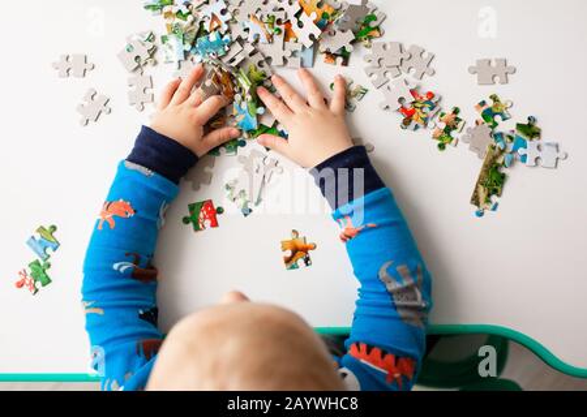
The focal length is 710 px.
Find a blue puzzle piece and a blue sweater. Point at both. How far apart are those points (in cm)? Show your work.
Blue puzzle piece: pixel (211, 46), depth ≈ 80.3 cm
Blue sweater: pixel (361, 235), depth ≈ 76.1 cm
Offset across the image ≈ 27.0 cm
Depth offset = 80.3 − 76.1 = 4.2 cm
Total distance = √(offset across the image² + depth offset²) = √(27.0² + 4.2²) = 27.3 cm
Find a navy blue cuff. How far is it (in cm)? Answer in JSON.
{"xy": [347, 177], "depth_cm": 77.4}
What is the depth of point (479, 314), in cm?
78.4
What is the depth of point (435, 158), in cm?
79.0
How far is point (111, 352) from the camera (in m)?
0.74
